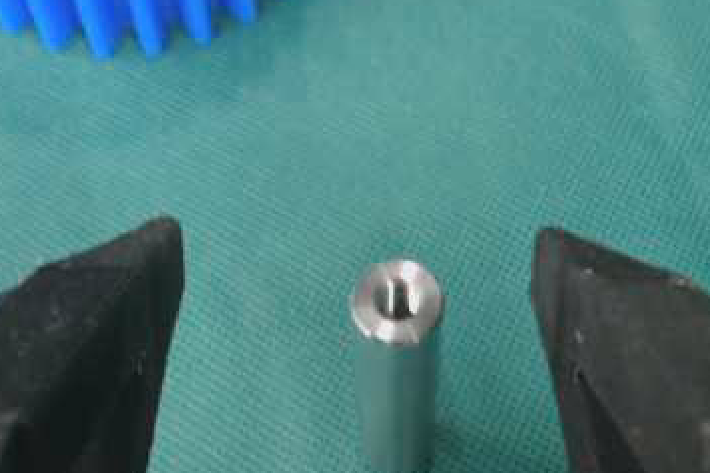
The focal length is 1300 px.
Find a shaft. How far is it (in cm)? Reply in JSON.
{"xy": [394, 369], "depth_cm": 16.6}
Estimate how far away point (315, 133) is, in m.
0.233
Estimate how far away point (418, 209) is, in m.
0.224
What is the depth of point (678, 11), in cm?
24.4
